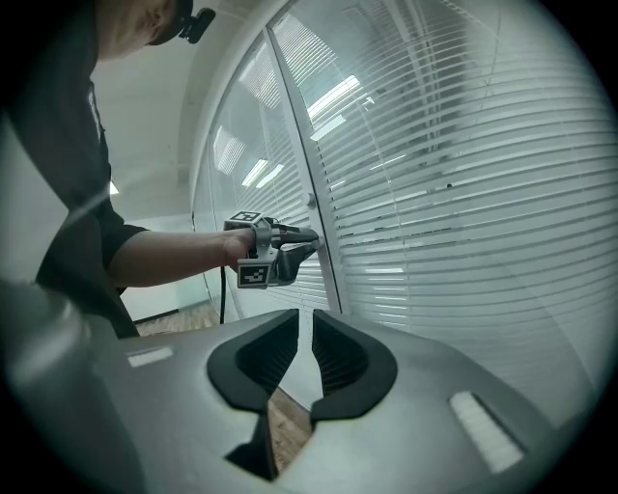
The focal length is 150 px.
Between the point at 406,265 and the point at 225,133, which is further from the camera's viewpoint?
the point at 225,133

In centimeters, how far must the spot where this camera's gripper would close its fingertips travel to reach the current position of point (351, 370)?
5.5

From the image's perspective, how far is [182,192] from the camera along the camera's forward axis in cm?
256.3

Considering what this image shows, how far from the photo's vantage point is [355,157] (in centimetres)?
25.7

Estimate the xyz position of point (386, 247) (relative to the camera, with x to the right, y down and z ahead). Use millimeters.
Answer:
(140, 6, 246)

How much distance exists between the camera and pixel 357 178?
0.263 meters

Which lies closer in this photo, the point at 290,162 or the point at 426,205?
the point at 426,205

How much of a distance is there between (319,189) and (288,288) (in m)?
0.310

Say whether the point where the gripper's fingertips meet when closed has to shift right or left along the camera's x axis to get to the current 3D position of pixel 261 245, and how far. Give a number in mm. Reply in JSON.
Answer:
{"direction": "left", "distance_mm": 77}

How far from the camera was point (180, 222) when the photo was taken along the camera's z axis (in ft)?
8.293

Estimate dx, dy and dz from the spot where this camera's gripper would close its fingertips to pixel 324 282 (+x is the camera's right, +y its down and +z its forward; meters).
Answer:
(0.042, 0.034, 0.220)

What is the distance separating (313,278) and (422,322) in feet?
0.843

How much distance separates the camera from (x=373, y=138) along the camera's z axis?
227 millimetres

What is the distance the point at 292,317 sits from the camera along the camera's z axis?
0.304ft

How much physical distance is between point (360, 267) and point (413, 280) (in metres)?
0.103

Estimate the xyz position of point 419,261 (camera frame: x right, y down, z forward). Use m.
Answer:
(0.184, 0.030, 0.210)

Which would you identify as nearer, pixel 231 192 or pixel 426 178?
pixel 426 178

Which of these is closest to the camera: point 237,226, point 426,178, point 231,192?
point 426,178

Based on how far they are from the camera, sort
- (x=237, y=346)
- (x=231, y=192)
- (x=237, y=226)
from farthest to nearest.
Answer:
(x=231, y=192)
(x=237, y=226)
(x=237, y=346)

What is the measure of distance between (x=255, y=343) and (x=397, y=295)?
10.34 inches

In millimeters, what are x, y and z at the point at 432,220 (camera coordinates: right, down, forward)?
(195, -38, 190)

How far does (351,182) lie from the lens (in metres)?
0.272

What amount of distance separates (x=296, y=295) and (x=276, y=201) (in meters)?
0.290

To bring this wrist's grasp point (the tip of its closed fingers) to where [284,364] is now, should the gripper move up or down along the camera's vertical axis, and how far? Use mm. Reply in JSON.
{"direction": "down", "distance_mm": 32}

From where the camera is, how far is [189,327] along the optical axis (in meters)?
1.610

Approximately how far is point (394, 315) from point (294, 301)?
0.291 m

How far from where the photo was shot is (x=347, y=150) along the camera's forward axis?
0.265m
